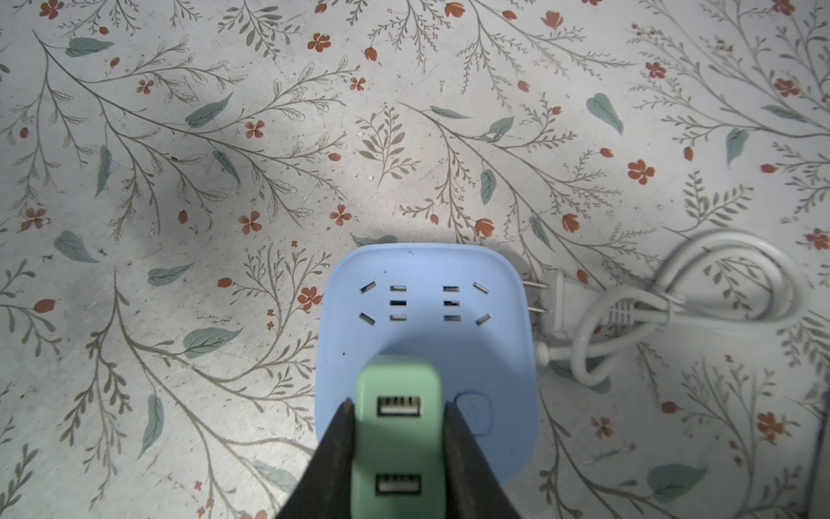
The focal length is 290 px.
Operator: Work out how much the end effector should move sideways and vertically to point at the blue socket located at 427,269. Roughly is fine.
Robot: right by 1cm / up by 2cm
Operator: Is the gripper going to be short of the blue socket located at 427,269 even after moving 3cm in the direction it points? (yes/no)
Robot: yes
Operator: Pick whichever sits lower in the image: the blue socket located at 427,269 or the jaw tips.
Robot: the jaw tips
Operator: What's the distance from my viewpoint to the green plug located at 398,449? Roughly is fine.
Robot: 8cm
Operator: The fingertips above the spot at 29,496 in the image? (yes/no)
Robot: yes
